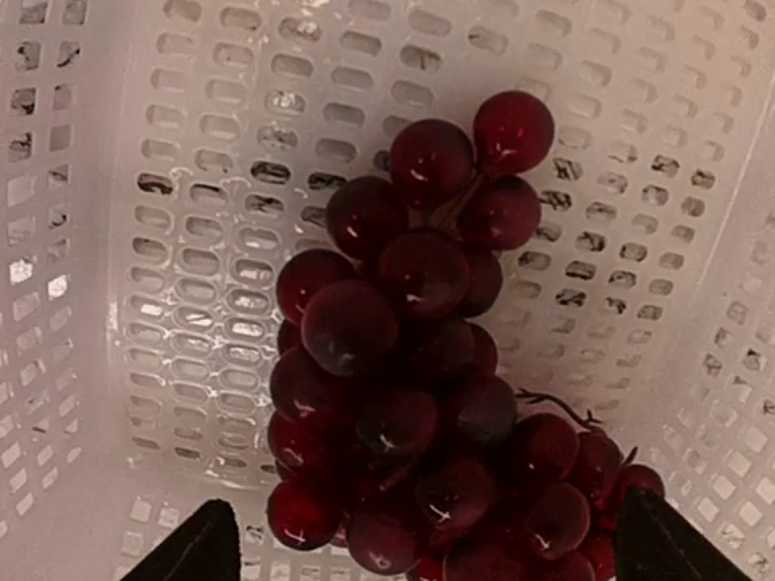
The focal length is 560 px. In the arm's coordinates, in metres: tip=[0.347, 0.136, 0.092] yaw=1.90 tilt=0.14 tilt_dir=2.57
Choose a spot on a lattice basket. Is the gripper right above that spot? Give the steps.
Lattice basket: at (162, 52)
Going straight down, the gripper lands at: (406, 438)
Offset right in the picture ≈ -0.059 m
Offset up in the picture ≈ 0.084 m
Picture right, in the arm's axes = (cos(yaw), sin(yaw)) = (cos(1.90), sin(1.90)) = (-0.323, 0.946)
Picture up, in the arm's axes = (-sin(yaw), cos(yaw)) = (-0.946, -0.323)
Move = offset right * picture right + offset up * picture up = -0.059 * (-0.323, 0.946) + 0.084 * (-0.946, -0.323) = (-0.060, -0.083) m
Goal = tip + move = (0.347, 0.136) + (-0.060, -0.083) = (0.287, 0.053) m
Length of the move = sqrt((-0.060)^2 + (-0.083)^2) = 0.102 m
Lined up (within 0.02 m)? 0.102 >= 0.02, so no
